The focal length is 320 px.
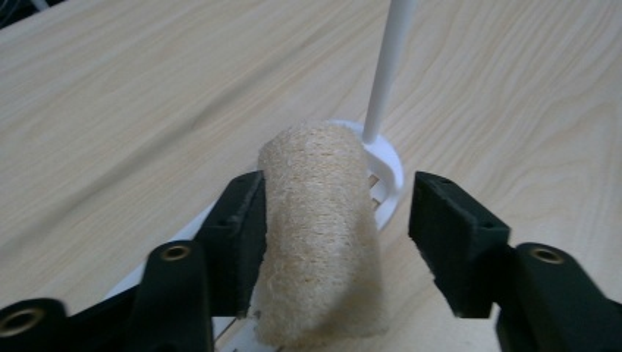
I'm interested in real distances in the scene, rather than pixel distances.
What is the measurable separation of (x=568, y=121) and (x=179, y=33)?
27.0cm

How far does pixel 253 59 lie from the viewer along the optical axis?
0.220 metres

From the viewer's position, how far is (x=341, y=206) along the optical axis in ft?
0.360

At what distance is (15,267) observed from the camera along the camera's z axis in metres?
0.150

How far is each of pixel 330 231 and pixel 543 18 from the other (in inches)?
10.51

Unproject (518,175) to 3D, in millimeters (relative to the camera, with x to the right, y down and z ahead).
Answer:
(116, -1, 178)

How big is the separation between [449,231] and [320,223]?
0.144 feet

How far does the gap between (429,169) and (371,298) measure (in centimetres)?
10.5

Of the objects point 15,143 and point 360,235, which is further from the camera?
point 15,143

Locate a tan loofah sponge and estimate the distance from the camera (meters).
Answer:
(316, 248), 0.107 meters

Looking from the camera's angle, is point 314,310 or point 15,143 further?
point 15,143

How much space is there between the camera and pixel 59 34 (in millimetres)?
231

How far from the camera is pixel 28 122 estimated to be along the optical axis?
192mm

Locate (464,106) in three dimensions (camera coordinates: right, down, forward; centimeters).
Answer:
(9.7, -4.5, 20.2)

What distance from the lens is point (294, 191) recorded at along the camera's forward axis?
0.328ft

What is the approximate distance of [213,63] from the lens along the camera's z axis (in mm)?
218

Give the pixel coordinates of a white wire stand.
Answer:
[389, 166]

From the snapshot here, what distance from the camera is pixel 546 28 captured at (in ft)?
0.798
